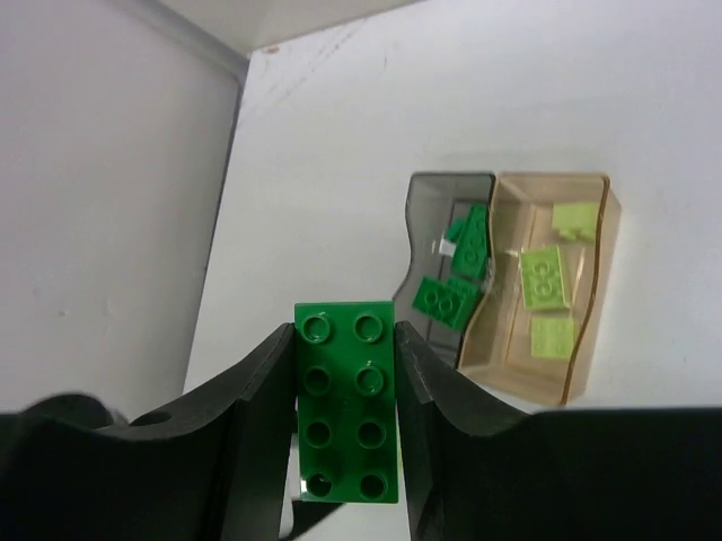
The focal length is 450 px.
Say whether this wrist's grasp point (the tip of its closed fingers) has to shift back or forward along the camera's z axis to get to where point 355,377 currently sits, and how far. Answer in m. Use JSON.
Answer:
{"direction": "back", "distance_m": 0.021}

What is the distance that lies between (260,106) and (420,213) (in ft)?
1.29

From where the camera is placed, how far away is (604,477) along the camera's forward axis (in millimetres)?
31

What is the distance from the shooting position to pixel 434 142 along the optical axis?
1.503 feet

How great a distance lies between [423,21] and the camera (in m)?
0.49

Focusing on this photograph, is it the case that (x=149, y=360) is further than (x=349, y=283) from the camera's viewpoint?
Yes

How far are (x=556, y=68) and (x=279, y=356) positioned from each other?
0.39 meters

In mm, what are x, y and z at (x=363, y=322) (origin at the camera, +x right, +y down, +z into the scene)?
(0, 14, 132)

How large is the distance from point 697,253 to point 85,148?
0.74 metres

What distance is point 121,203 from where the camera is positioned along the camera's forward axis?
2.260 feet

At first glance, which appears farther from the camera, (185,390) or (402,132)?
(185,390)

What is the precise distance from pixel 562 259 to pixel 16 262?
0.68 metres

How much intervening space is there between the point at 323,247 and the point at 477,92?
0.798 feet

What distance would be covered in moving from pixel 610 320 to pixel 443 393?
0.30 metres

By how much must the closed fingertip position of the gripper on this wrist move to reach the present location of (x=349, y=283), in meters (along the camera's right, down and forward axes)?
(-0.011, -0.008, 0.360)

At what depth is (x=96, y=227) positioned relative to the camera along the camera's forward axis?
0.67 metres

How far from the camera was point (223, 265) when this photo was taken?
679 mm

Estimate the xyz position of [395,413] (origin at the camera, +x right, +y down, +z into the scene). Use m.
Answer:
(0.009, 0.041, 0.130)

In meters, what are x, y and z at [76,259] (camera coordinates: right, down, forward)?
(-0.425, -0.021, 0.653)

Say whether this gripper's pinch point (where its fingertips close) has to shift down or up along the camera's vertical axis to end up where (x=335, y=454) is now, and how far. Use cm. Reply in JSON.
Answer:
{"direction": "down", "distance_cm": 3.4}

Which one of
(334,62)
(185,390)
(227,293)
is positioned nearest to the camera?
(334,62)

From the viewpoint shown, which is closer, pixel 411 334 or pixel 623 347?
pixel 411 334

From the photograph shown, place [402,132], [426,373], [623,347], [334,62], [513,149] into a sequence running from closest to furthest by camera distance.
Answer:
[426,373]
[623,347]
[513,149]
[402,132]
[334,62]

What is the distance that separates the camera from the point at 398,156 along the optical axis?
1.594 ft

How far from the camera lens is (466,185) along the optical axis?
15.13 inches

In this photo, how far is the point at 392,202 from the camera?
19.09 inches

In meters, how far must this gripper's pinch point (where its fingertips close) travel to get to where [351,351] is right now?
0.02
